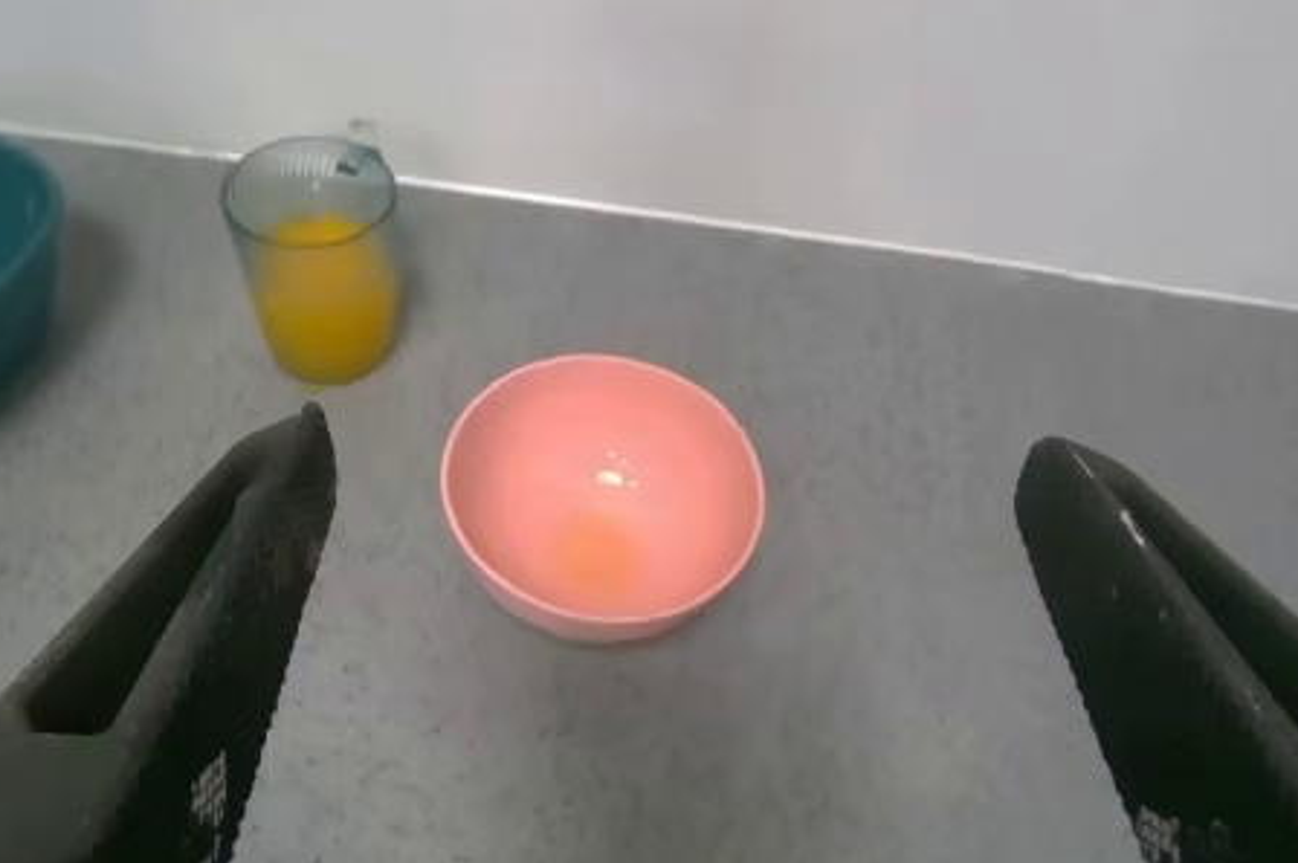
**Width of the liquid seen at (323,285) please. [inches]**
Approximately 2.9in.

